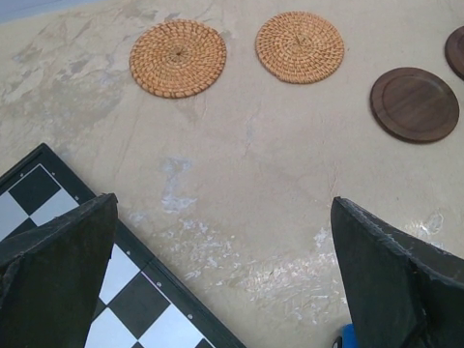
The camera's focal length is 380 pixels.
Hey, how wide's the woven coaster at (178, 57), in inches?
4
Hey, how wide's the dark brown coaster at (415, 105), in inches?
4
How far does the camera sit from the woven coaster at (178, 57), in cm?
42
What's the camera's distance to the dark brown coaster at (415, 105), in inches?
15
